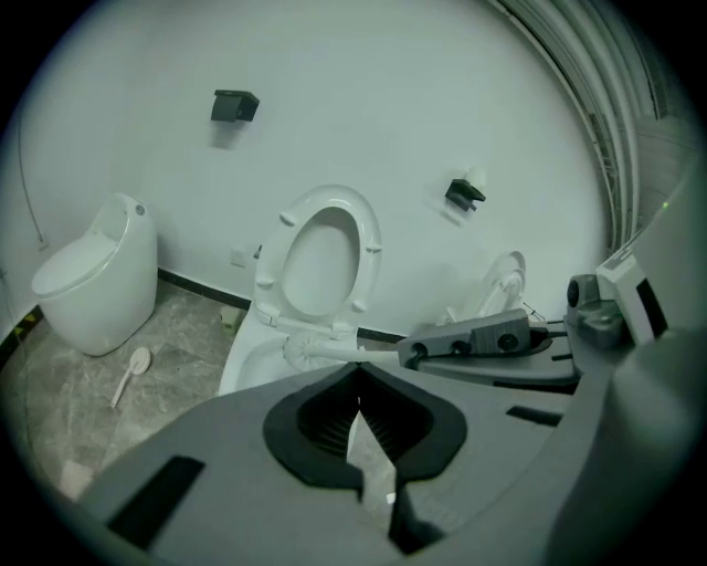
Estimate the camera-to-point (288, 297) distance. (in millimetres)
460 mm
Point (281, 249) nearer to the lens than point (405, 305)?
yes
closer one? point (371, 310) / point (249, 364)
point (249, 364)
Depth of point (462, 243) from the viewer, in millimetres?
869 mm
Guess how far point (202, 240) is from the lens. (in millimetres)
702 mm
